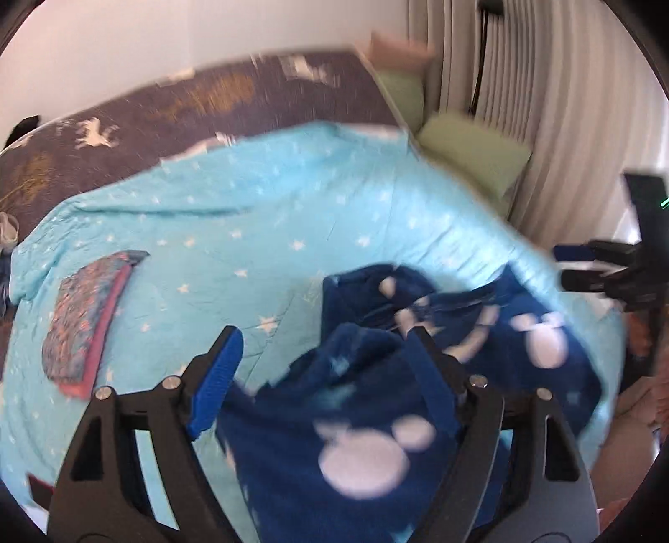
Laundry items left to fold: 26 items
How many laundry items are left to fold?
There are 26 items left to fold.
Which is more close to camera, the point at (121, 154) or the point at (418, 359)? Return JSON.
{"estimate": "point at (418, 359)"}
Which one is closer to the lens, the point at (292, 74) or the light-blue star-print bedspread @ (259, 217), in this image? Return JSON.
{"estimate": "light-blue star-print bedspread @ (259, 217)"}
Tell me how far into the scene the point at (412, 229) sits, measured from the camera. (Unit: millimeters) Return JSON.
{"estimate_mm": 487}
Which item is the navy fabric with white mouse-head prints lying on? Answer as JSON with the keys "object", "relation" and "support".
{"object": "navy fabric with white mouse-head prints", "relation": "on", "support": "light-blue bedspread"}
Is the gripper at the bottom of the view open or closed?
It is open.
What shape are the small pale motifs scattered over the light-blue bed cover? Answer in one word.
Star
